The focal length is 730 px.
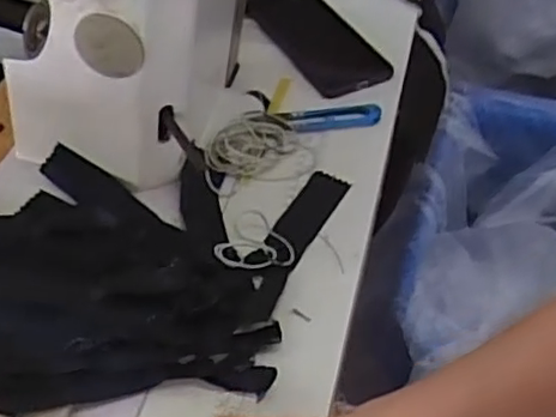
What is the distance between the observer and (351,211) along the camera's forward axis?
0.576m

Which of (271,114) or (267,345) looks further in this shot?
(271,114)

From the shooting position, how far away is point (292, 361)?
0.473 meters

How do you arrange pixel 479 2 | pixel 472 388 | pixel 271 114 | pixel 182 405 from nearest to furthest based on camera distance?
pixel 472 388
pixel 182 405
pixel 271 114
pixel 479 2

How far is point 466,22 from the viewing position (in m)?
1.102

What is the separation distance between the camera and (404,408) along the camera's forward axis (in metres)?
0.385

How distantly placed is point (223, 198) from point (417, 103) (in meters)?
0.262

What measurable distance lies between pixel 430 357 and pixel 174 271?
11.56 inches

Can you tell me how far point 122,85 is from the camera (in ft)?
1.629

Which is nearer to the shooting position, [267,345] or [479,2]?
[267,345]

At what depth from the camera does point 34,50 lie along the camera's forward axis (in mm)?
197

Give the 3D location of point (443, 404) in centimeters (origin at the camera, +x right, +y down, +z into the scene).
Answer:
(8.7, 10.3, 38.6)

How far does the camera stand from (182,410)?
0.455 meters

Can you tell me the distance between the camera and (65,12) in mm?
470

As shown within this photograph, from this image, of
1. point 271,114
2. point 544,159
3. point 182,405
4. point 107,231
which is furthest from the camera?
point 544,159

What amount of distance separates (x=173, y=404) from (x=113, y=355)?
0.160ft

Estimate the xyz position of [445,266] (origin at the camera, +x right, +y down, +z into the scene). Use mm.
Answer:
(165, 57, 720)

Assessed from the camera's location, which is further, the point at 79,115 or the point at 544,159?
the point at 544,159

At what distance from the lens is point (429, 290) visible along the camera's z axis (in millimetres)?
699

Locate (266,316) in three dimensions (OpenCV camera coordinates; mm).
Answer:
(-8, 75, 505)

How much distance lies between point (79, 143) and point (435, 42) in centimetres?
40.9

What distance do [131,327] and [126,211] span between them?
0.109 meters

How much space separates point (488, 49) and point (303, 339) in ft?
2.559
